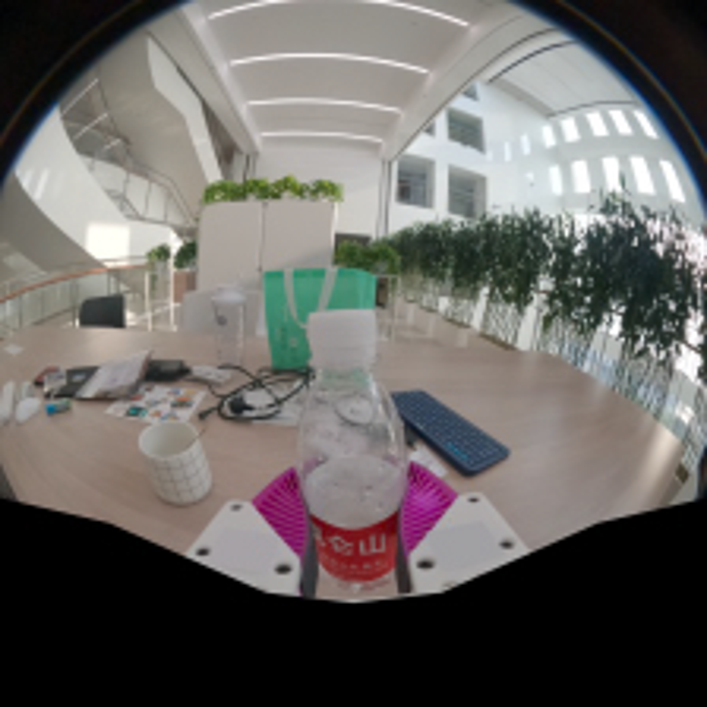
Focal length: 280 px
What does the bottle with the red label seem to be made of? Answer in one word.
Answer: Plastic
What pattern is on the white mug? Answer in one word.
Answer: Grid
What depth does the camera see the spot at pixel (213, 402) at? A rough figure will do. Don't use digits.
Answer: Forty-nine centimetres
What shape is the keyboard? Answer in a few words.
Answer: A long, thin rectangle
